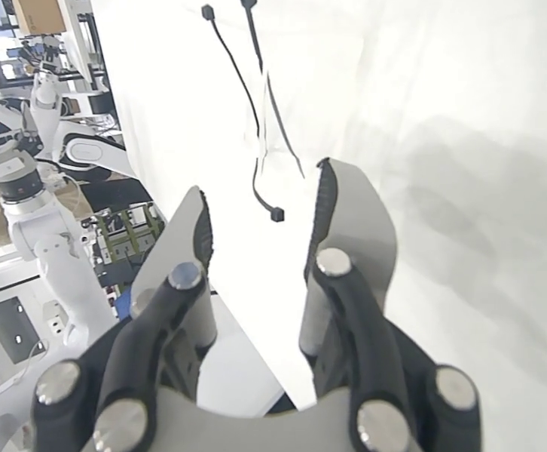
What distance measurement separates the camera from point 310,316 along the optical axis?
8.9 cm

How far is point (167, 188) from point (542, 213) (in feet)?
1.65

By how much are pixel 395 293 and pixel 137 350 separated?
0.11m

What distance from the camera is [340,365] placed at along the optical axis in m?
0.07

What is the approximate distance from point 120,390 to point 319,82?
0.13 metres

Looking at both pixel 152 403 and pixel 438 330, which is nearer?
pixel 152 403

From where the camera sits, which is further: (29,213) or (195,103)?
(29,213)

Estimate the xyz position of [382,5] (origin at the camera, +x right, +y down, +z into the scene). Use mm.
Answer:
(37, -74, 103)

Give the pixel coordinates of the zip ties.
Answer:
(236,75)

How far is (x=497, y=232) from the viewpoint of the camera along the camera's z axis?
0.10 metres

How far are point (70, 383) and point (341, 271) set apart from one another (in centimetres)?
6.2

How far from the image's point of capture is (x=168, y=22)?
280 millimetres

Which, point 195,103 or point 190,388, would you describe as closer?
point 190,388

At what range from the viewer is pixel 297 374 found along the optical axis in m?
0.28

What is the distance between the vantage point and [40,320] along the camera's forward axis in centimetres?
434.8

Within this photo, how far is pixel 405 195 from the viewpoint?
126mm

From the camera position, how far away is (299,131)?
170 mm

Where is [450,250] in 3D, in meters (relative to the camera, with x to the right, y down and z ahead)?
(0.063, 0.008, 0.118)
